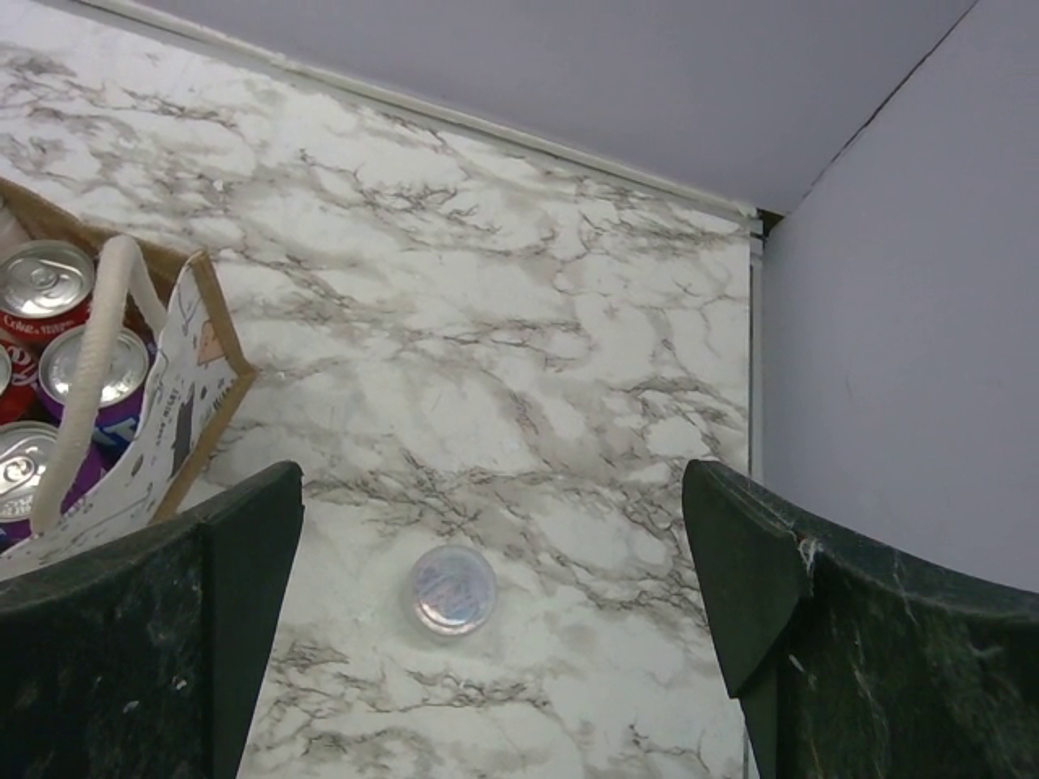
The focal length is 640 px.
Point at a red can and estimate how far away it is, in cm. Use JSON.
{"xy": [20, 369], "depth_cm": 34.9}
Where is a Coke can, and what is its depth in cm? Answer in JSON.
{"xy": [44, 275], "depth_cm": 36.8}
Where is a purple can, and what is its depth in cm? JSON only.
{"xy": [26, 442], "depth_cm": 33.1}
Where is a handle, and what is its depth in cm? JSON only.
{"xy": [120, 263], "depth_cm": 24.2}
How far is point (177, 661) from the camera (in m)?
0.092
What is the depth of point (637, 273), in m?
0.629
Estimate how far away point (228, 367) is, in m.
0.465
